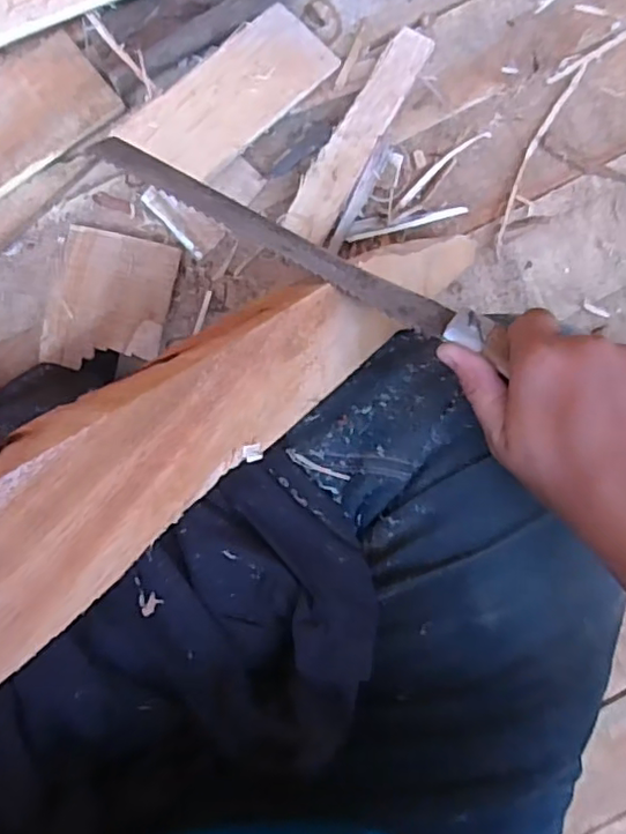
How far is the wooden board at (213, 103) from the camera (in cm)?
47.2
